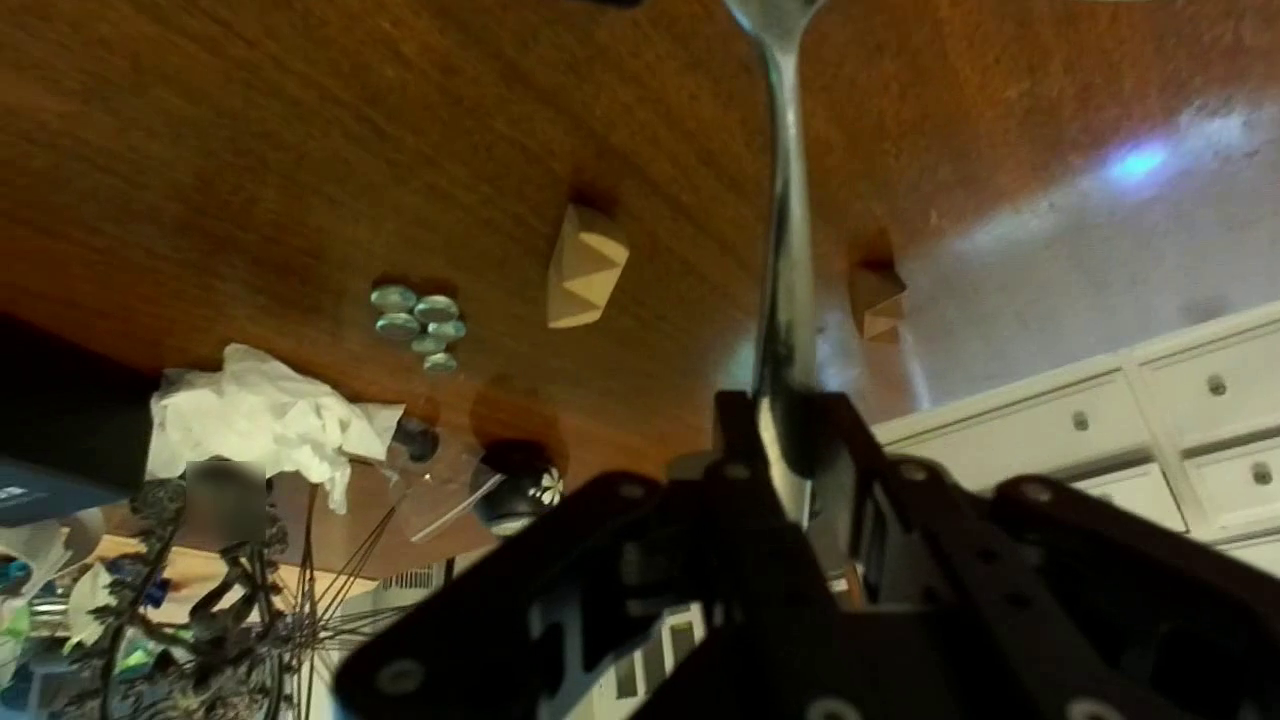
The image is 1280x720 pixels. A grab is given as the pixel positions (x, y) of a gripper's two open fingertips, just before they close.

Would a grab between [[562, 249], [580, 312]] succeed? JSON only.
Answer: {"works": false, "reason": "finger_hits_object"}

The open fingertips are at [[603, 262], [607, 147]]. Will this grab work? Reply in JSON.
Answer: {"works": false, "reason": "finger_hits_object"}

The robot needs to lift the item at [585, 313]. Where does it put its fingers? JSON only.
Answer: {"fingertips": [[531, 245], [634, 254]]}

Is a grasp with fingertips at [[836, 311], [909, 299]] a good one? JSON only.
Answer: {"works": true}

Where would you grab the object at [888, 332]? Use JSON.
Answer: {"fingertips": [[830, 306], [916, 289]]}

